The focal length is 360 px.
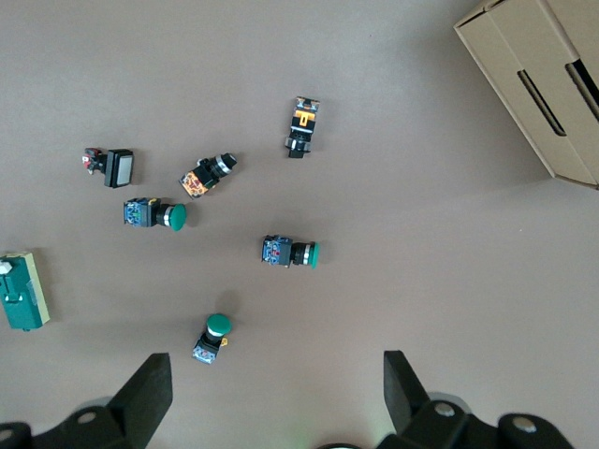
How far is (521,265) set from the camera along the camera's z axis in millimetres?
528

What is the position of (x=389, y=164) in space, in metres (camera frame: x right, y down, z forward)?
(0.119, -0.084, 0.491)

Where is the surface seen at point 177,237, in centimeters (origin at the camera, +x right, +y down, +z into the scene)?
(-18.5, 1.7, 53.8)

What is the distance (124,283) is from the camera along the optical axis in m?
0.567

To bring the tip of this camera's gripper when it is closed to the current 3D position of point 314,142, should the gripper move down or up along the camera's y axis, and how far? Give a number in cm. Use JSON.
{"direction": "up", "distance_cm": 17.2}

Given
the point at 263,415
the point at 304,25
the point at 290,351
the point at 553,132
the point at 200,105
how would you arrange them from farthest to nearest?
the point at 263,415
the point at 290,351
the point at 200,105
the point at 304,25
the point at 553,132

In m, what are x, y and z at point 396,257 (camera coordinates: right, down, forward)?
(0.139, 0.047, 0.534)

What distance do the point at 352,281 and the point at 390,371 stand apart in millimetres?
415

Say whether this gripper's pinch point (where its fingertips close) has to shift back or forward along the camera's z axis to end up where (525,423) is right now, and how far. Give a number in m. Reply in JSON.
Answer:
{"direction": "back", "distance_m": 0.070}

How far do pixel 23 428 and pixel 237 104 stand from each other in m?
0.434

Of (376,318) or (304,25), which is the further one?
(376,318)

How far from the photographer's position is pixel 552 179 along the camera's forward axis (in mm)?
487

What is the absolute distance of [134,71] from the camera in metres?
0.468

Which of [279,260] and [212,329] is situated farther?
[212,329]

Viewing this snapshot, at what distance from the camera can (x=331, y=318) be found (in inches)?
22.47

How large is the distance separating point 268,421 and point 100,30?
0.656 meters

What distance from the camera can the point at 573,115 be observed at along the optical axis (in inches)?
13.63

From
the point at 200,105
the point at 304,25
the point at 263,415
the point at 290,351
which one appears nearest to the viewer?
the point at 304,25

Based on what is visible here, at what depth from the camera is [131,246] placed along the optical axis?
0.546 metres

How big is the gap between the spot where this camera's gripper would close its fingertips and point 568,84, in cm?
34.8

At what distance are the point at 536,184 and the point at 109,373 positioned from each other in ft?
2.421

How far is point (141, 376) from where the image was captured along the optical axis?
0.420 ft

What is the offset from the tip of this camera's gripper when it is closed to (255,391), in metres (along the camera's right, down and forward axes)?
(-0.068, 0.226, 0.459)

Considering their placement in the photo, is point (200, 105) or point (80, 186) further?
point (80, 186)

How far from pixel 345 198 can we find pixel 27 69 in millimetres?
456

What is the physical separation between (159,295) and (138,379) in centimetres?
47.8

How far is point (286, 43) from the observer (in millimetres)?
450
